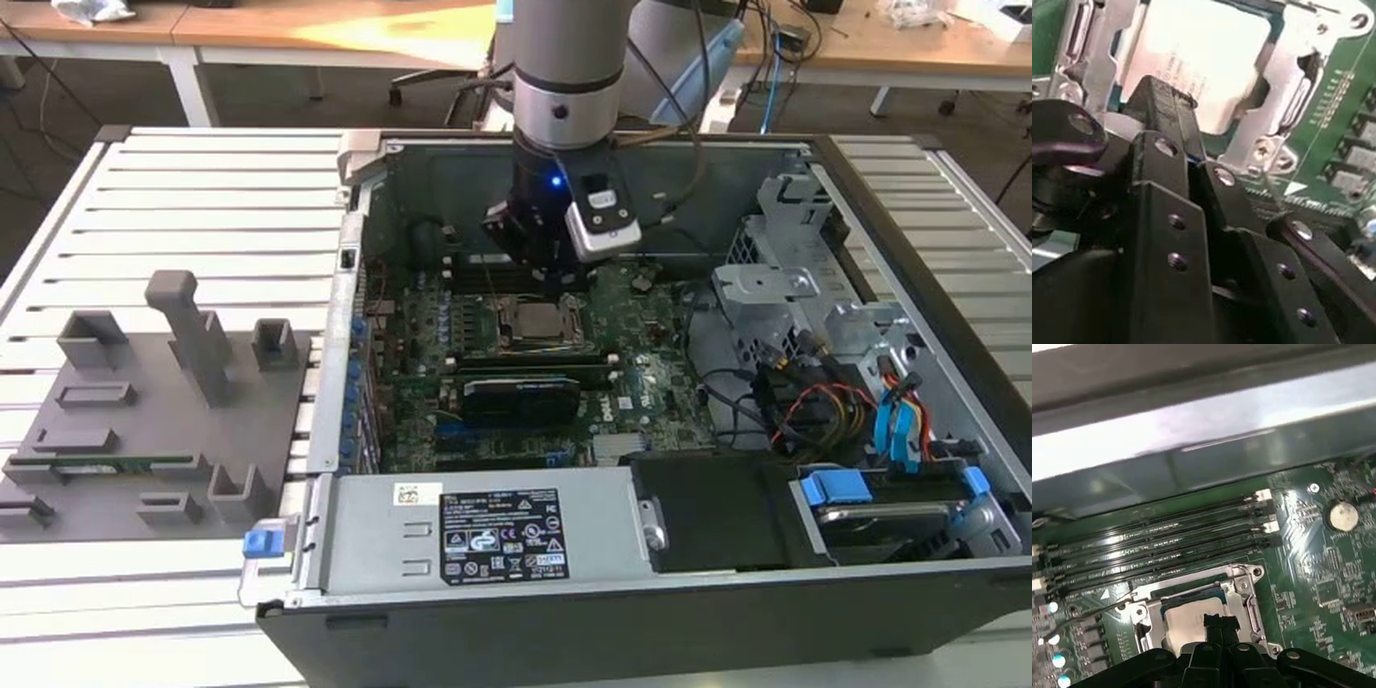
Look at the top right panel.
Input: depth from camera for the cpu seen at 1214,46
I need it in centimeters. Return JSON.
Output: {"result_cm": 17.4}
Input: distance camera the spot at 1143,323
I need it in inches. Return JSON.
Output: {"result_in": 2.7}
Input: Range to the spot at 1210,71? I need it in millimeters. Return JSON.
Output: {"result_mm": 178}
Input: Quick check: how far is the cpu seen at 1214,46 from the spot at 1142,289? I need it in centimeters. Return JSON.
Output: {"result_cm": 11.4}
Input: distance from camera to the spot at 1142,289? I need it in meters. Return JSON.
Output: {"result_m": 0.074}
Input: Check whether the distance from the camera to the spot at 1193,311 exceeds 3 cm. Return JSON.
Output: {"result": true}
